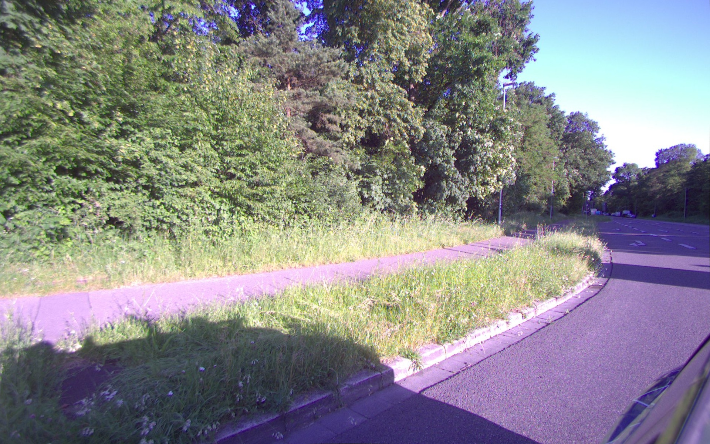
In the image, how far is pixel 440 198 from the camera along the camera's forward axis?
57.5 ft

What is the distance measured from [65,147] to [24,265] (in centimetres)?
211

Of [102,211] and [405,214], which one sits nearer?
[102,211]

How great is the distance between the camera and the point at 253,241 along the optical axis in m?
8.49

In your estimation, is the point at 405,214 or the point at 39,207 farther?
the point at 405,214

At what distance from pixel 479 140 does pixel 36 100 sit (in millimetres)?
15687

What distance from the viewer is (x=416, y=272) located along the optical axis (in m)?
6.29

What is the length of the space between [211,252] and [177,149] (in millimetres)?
2313

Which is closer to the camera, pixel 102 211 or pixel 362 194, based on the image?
pixel 102 211

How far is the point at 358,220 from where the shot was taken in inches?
477

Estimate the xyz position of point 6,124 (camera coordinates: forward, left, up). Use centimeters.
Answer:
(648, 606, 158)

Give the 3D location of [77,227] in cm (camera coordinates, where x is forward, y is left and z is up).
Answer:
(660, 490, -17)

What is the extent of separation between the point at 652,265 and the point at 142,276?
13217 millimetres

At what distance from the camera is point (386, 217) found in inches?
526

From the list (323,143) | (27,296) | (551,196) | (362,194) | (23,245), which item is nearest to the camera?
(27,296)

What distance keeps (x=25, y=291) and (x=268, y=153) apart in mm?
5385

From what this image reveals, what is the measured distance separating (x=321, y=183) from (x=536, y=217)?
32.6 m

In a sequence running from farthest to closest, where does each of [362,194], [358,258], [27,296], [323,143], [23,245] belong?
[362,194] → [323,143] → [358,258] → [23,245] → [27,296]

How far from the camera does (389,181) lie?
1529 centimetres

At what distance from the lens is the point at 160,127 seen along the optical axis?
7950 millimetres

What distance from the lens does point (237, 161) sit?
904 centimetres

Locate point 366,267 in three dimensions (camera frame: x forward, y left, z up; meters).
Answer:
(8.48, -0.37, -1.11)

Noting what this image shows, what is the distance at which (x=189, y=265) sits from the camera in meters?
7.28
